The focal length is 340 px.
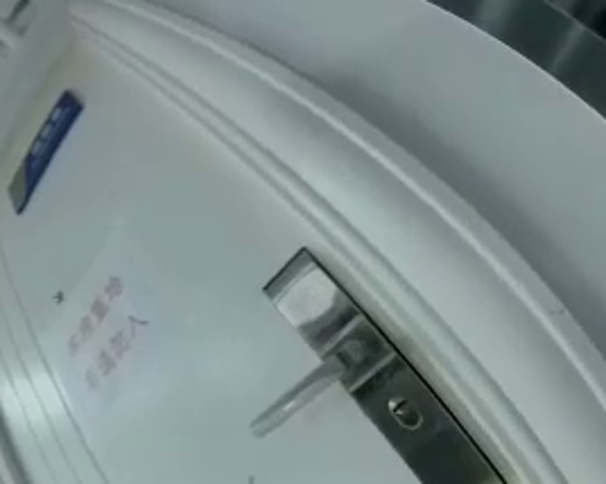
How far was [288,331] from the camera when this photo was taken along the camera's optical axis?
1.244 feet

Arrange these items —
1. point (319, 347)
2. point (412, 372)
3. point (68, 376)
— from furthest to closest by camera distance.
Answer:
point (68, 376) → point (319, 347) → point (412, 372)

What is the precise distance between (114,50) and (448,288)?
2.375 feet

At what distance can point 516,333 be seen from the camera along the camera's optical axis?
0.878 feet

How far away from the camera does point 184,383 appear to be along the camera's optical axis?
0.404 m

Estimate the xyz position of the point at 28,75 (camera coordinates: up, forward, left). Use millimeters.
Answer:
(537, 804, 730)

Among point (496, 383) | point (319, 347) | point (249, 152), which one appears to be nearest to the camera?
point (496, 383)

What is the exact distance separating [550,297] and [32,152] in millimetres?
974

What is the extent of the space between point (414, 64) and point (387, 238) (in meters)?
0.205

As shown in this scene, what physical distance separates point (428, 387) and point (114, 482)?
496mm

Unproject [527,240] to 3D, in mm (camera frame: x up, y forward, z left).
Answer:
(11, 295, -199)

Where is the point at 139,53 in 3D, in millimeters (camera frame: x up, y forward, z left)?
(353, 570, 268)

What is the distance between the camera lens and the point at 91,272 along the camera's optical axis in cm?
52.0

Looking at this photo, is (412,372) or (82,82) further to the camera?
(82,82)

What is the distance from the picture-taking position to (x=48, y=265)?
0.573 metres

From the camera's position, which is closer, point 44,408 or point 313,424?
point 313,424

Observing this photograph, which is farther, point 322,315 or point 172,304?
point 172,304

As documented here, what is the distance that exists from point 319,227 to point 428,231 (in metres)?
0.110

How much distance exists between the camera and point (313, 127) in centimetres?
38.4

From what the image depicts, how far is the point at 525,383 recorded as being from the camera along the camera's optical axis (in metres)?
0.255

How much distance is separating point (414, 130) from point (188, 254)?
1.017 feet

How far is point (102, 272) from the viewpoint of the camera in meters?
0.509

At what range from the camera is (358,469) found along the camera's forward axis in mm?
308
